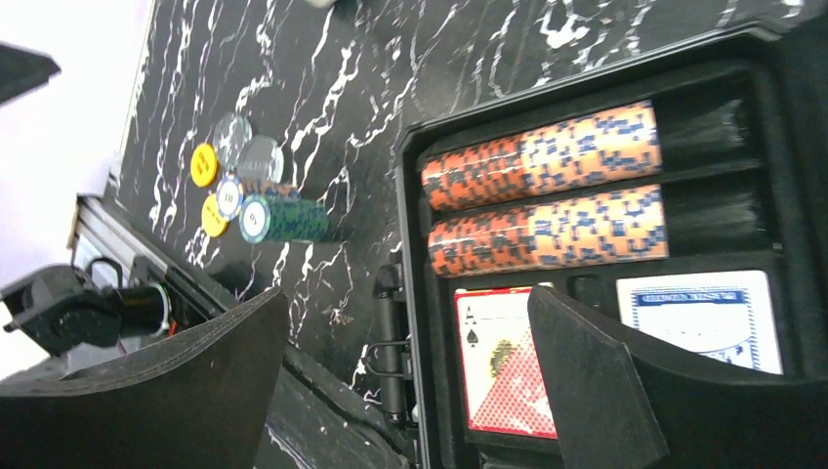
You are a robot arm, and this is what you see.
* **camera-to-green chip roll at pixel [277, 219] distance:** 0.340 m
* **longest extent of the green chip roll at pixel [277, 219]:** 0.073 m
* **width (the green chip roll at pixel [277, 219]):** 0.035 m
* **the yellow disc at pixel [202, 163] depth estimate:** 0.496 m
